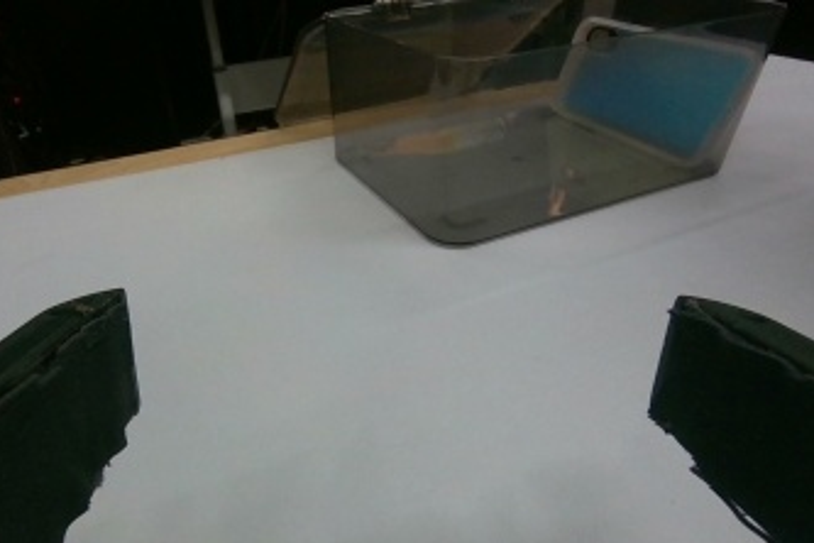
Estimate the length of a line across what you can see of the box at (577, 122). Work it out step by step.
Actual span: about 25.2 cm
Endpoints: (336, 122), (737, 122)
Apparent span = 737 - 336 = 401 px
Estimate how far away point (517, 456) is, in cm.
18.4
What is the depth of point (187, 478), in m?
0.184
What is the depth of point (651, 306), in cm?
24.5
